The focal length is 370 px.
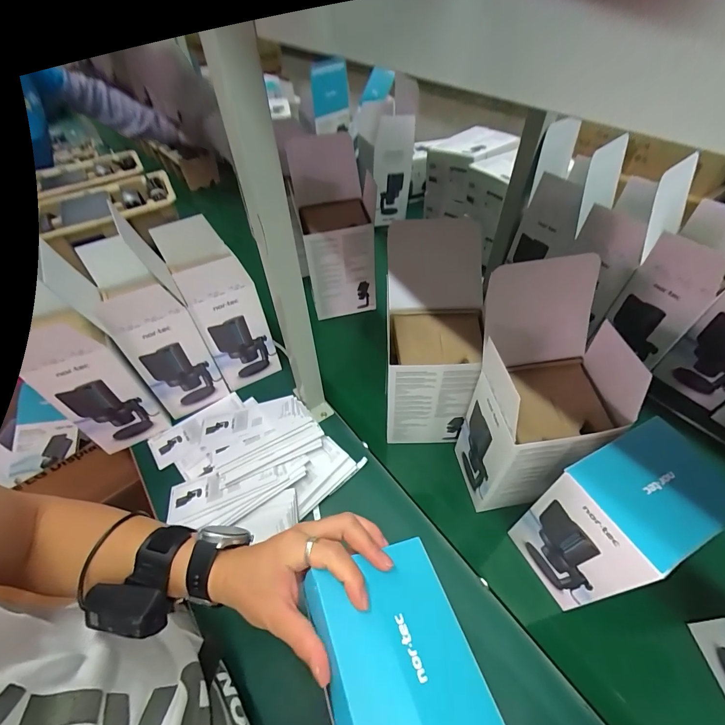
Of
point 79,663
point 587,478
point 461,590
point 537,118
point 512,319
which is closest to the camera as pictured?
point 79,663

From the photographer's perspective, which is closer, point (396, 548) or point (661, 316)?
point (396, 548)

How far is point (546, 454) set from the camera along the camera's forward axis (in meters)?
0.453

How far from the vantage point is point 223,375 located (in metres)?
0.714

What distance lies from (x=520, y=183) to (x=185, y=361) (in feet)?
2.353

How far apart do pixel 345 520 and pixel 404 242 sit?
446 mm

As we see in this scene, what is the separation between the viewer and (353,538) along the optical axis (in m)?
0.310

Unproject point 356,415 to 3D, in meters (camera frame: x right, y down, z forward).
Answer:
(-0.013, 0.115, 0.789)

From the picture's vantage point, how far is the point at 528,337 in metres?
0.492

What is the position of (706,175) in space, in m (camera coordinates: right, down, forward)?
(0.904, -0.492, 0.966)

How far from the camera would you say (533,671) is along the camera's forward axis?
1.524ft

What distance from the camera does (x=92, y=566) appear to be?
13.00 inches

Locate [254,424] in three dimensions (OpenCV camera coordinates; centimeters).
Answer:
(-20.2, 11.6, 68.3)

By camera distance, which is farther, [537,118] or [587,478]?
[537,118]

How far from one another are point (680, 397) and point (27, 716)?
96.9cm

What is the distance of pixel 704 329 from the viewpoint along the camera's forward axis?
0.628 meters

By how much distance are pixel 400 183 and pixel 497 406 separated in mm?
801

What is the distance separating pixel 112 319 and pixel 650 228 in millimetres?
814

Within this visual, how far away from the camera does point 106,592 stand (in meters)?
0.313

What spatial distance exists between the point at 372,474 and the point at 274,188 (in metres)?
0.469

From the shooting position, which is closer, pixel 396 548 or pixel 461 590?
pixel 396 548

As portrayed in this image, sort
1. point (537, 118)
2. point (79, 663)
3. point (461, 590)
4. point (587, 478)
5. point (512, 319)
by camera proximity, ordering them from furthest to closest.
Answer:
point (537, 118), point (461, 590), point (512, 319), point (587, 478), point (79, 663)

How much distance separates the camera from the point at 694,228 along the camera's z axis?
24.44 inches
